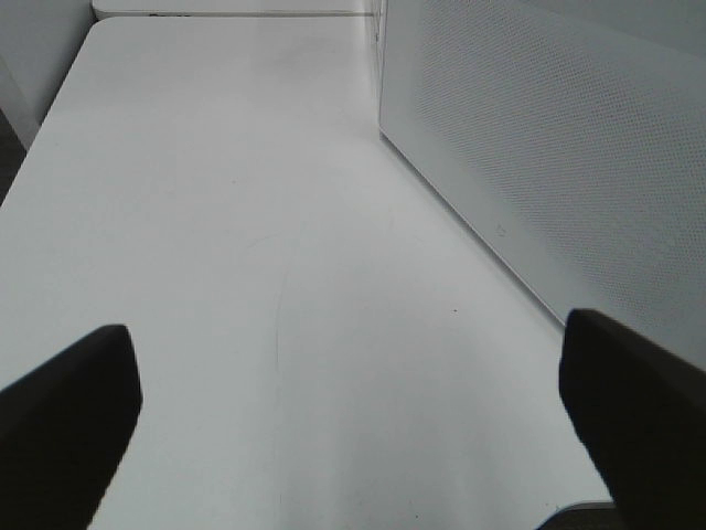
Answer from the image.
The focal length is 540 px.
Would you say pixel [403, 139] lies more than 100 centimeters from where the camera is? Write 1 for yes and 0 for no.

0

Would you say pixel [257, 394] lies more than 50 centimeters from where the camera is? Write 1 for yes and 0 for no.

0

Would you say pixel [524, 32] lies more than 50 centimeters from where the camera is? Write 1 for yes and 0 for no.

0

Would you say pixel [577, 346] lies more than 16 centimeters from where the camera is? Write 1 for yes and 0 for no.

0

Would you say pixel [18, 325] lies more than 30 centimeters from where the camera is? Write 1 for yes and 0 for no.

1

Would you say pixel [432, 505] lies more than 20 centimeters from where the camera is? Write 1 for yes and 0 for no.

1

